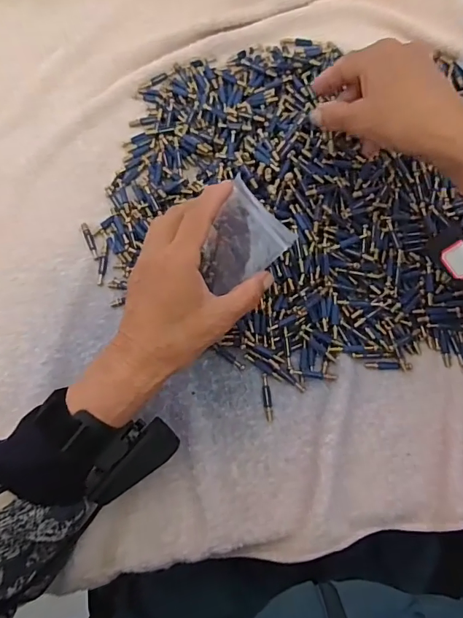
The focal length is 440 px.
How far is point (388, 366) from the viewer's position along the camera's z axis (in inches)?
14.59

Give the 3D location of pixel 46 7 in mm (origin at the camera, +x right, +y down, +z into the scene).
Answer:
(-200, -327, 503)

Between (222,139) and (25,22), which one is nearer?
(222,139)

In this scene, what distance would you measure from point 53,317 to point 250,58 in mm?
328

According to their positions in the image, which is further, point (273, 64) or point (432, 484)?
point (273, 64)

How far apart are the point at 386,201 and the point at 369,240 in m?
0.04

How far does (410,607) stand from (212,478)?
166 millimetres

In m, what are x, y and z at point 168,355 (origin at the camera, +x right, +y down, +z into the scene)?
(-0.042, 0.032, 0.304)

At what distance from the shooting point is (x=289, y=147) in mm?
399

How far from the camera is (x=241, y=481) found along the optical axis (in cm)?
36.2

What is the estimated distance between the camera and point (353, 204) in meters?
0.40

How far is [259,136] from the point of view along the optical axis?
412mm

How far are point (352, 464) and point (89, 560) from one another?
22.2 cm

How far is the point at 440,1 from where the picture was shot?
0.46 m

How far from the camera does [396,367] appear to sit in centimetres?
37.0

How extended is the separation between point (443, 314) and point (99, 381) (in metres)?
0.28

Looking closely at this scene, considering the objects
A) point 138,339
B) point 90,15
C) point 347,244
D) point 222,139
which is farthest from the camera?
point 90,15

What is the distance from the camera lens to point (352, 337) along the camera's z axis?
1.245 ft

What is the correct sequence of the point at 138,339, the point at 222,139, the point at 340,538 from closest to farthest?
the point at 138,339 < the point at 340,538 < the point at 222,139

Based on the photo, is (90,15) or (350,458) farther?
(90,15)

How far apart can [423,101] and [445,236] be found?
0.09 metres

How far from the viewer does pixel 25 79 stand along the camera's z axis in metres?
0.48

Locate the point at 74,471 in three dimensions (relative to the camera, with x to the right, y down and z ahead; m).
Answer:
(-0.103, 0.108, 0.298)
